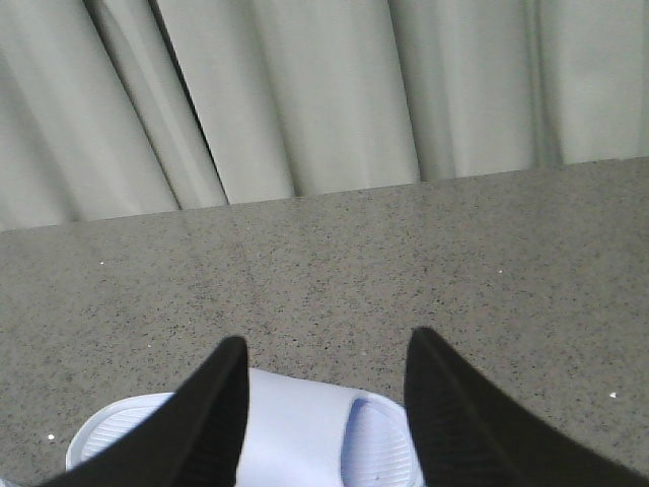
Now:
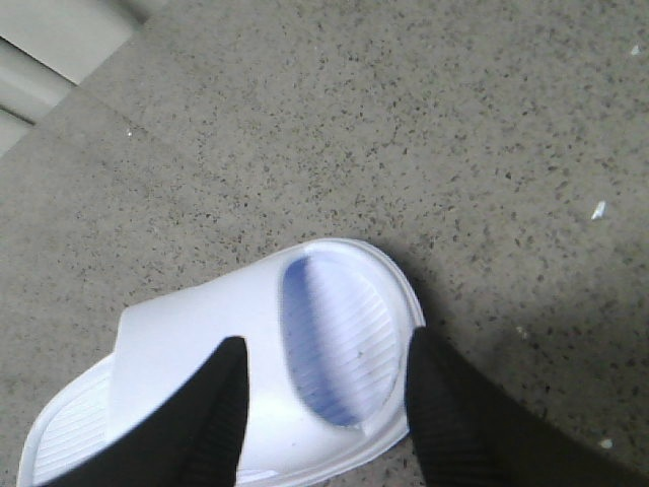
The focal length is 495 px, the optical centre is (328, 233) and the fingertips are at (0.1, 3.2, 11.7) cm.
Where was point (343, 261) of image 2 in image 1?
[392, 416]
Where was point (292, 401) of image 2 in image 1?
[335, 475]
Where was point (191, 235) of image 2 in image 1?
[275, 346]
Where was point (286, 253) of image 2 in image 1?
[355, 390]
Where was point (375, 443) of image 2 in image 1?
out of view
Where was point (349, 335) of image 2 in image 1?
[374, 464]
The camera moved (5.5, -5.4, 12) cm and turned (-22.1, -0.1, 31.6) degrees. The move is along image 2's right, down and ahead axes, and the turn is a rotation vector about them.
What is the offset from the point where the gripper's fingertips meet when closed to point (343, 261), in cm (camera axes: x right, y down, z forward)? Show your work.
Same point in image 1: (392, 416)
Lens distortion: small
Corrected for the turn = (392, 416) rotated by (22.1, 0.1, -31.6) degrees = (422, 169)
Parallax in y = 169 − 261 = -92 px
Pixels from centre = 169 − 233 = -64 px
Depth = (focal length × move down − pixels from centre × move ahead) ÷ parallax = (495 × (-5.4) − (-64) × 12) ÷ (-92) = (-2673 − (-768)) ÷ (-92) = -1905 ÷ (-92) = 20.7 cm
Right of the camera = (x − centre x) × depth ÷ focal length = (343 − 328) × 20.7 ÷ 495 = 0.6 cm
Down from the camera = (y − centre y) × depth ÷ focal length = (261 − 233) × 20.7 ÷ 495 = 1.2 cm
Offset = (right, down, depth) − fingertips = (0.6, 1.2, 20.7) − (0.1, 3.2, 11.7) = (0.5, -2.0, 9.0) cm
Between the fingers? no
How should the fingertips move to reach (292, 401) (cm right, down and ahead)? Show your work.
Same point in image 1: (335, 475)
Lens distortion: small
Corrected for the turn = (335, 475) rotated by (22.1, 0.1, -31.6) degrees = (400, 241)
Parallax in y = 241 − 401 = -160 px
Pixels from centre = 241 − 233 = 8 px
Depth = (focal length × move down − pixels from centre × move ahead) ÷ parallax = (495 × (-5.4) − 8 × 12) ÷ (-160) = (-2673 − 96) ÷ (-160) = -2769 ÷ (-160) = 17.3 cm
Right of the camera = (x − centre x) × depth ÷ focal length = (292 − 328) × 17.3 ÷ 495 = -1.3 cm
Down from the camera = (y − centre y) × depth ÷ focal length = (401 − 233) × 17.3 ÷ 495 = 5.9 cm
Offset = (right, down, depth) − fingertips = (-1.3, 5.9, 17.3) − (0.1, 3.2, 11.7) = (-1.4, 2.7, 5.6) cm
Between the fingers? no
